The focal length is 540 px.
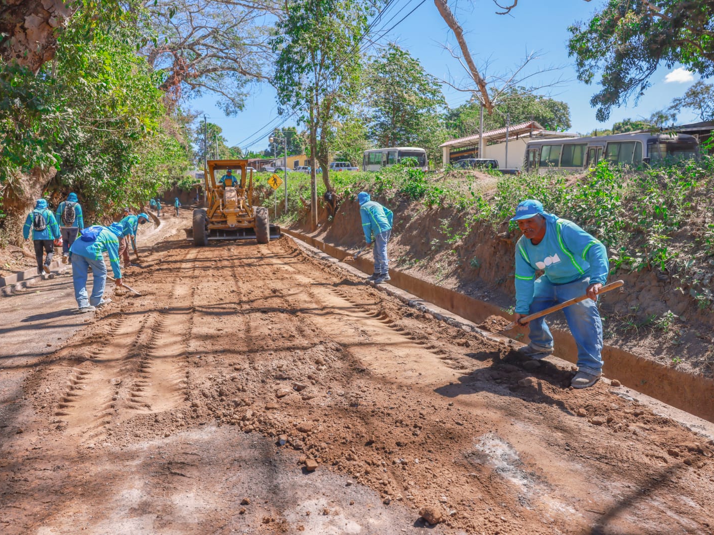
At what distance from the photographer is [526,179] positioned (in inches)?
390

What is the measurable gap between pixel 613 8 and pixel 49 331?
16.1 metres

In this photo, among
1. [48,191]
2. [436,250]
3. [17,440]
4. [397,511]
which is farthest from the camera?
[48,191]

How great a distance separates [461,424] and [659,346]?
2851 millimetres

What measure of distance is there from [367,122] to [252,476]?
59.4ft

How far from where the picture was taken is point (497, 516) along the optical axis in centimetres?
297

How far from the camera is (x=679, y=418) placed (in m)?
4.30

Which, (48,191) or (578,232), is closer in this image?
(578,232)

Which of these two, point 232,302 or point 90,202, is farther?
point 90,202

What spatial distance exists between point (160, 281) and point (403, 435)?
8039 millimetres

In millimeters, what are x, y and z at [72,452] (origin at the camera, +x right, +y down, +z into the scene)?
(-1950, 1269, 3658)

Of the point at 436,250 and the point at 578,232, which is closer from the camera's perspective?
the point at 578,232

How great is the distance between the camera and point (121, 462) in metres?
3.51

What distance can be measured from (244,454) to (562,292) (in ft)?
10.5

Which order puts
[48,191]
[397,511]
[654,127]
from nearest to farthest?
[397,511] < [48,191] < [654,127]

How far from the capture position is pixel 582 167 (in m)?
14.8

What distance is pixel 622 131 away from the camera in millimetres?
45151

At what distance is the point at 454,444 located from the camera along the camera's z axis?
12.2 feet

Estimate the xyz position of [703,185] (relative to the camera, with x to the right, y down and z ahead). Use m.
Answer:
(4.27, -1.01, 6.84)

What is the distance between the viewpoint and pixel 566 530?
2.87 metres

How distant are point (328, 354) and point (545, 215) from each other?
2.53 m

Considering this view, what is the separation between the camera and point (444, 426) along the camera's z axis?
396cm

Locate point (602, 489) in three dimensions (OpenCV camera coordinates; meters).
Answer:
(1.45, 1.31, 3.26)
